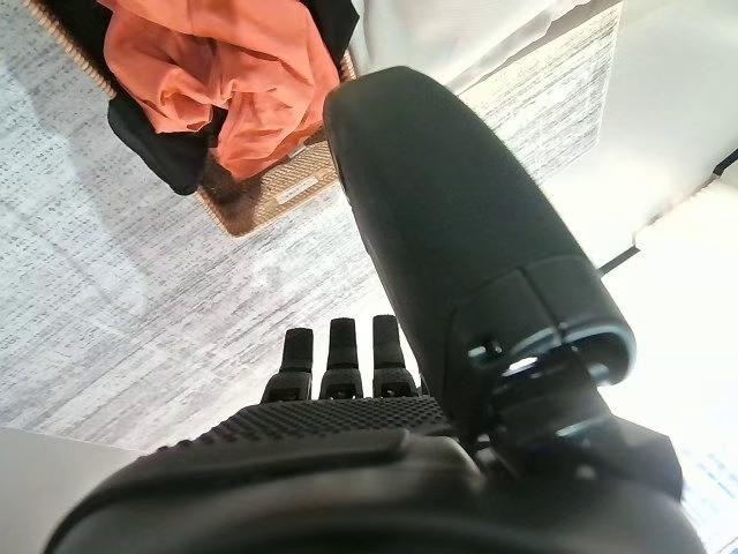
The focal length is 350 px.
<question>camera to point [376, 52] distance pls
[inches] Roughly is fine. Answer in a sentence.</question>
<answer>The range from the camera to point [376, 52] is 19 in.</answer>
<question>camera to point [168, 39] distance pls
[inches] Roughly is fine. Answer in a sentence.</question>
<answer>The range from the camera to point [168, 39] is 17 in.</answer>
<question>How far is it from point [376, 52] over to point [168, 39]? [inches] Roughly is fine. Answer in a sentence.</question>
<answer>Going straight from point [376, 52] to point [168, 39] covers 10 in.</answer>
